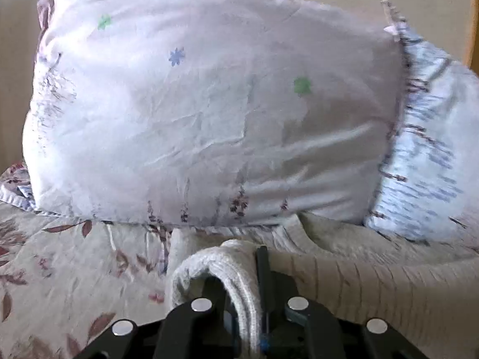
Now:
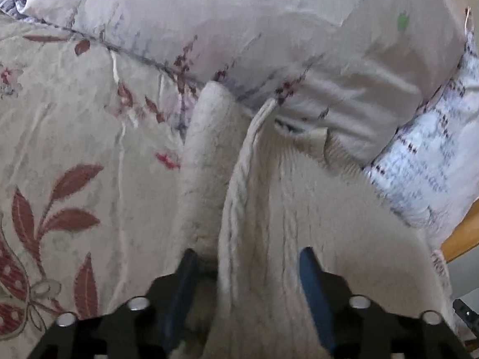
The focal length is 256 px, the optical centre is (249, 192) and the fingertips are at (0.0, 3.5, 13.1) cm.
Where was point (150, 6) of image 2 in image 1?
[111, 193]
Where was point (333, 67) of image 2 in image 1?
[261, 170]
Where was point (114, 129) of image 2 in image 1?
[118, 287]
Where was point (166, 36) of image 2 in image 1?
[133, 207]
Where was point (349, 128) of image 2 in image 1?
[316, 203]
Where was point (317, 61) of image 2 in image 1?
[245, 173]
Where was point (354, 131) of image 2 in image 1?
[323, 202]
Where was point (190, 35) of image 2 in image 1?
[145, 202]
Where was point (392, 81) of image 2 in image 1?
[329, 142]
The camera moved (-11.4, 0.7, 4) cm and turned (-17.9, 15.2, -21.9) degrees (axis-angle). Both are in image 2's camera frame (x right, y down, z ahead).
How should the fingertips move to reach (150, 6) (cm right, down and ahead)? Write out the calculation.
Match in image 1: (111, 193)
Lens distortion: large, but it has little effect on this depth
Corrected for the turn = (111, 193) rotated by (17.9, -15.2, 21.9) degrees = (18, 16)
Disparity in x = 18 - 150 = -132 px
Pixels from centre = 18 - 249 = -231 px
Depth = (focal length * move right - pixels from centre * move ahead) / disparity = (256 * (-11.4) - (-231) * 4) / (-132) = (-2918.4 - (-924)) / (-132) = -1994.4 / (-132) = 15.1 cm
Right of the camera: about -7.7 cm
Down from the camera: about -14.6 cm
Offset = (right, down, depth) - fingertips = (-7.7, -14.6, 15.1) - (0.0, 3.5, 13.1) = (-7.7, -18.1, 2.0) cm
If I closed now, would that point be between the fingertips? no
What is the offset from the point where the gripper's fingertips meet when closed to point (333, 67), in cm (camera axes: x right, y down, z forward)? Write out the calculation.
Match in image 1: (261, 170)
Lens distortion: too large to triangulate
Estimated depth: about 21.7 cm
Right of the camera: about 8.1 cm
Down from the camera: about -12.1 cm
Offset = (right, down, depth) - fingertips = (8.1, -12.1, 21.7) - (0.0, 3.5, 13.1) = (8.1, -15.6, 8.6) cm
If I closed now, would that point be between the fingertips? no
